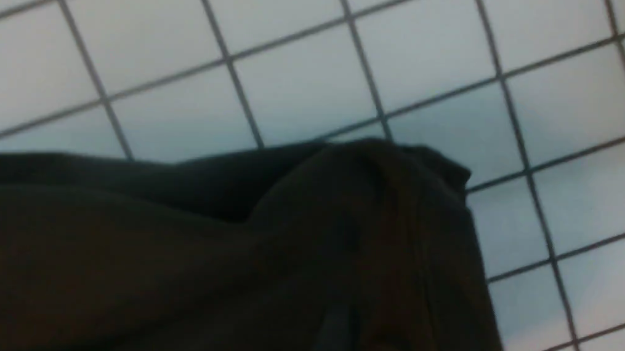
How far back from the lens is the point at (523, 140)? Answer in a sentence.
Seen from the camera, the point at (523, 140) lies at a depth of 20.1 centimetres.
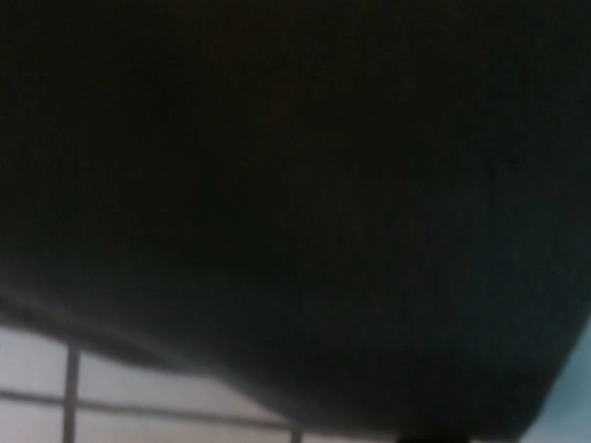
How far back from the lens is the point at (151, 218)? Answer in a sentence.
Seen from the camera, the point at (151, 218) lies at a depth of 11.5 centimetres.
